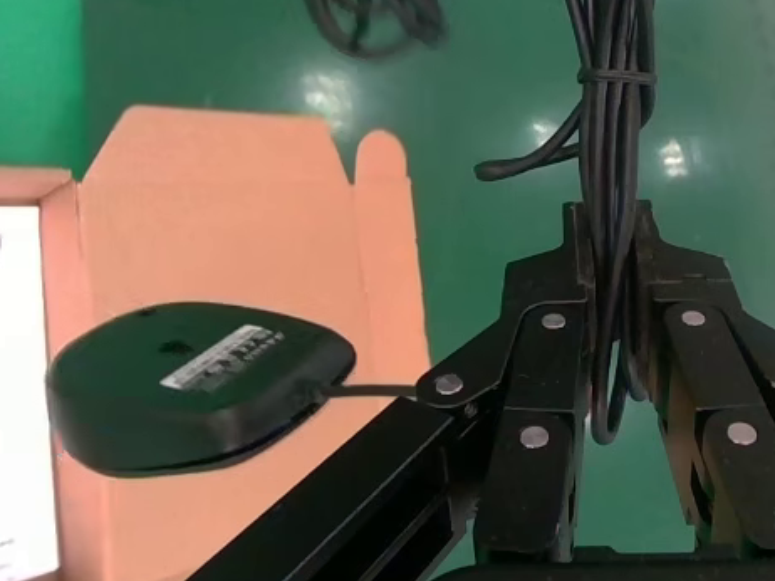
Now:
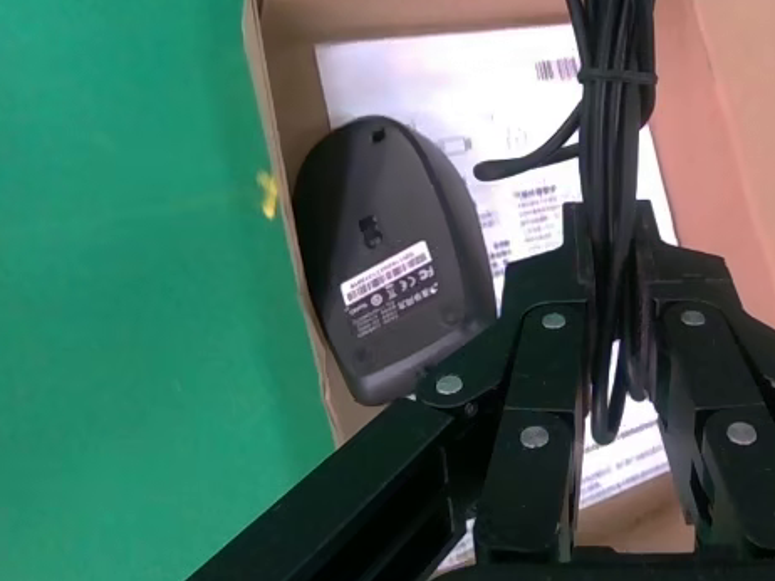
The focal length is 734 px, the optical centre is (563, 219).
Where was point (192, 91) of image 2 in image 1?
out of view
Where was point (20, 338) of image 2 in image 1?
out of view
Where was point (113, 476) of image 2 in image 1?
out of view
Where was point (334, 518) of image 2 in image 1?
on the gripper
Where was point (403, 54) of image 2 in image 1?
out of view
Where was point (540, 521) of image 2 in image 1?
on the gripper
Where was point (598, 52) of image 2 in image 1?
on the gripper
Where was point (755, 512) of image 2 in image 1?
on the gripper
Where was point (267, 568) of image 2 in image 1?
on the gripper
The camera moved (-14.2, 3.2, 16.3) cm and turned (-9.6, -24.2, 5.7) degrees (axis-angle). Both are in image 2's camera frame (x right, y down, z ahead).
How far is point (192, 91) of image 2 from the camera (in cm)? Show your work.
Same point in image 1: out of view, so can't triangulate
Depth by eye ≈ 27.0 cm
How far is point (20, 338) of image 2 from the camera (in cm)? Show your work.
Same point in image 1: out of view, so can't triangulate
Depth by eye ≈ 23.5 cm
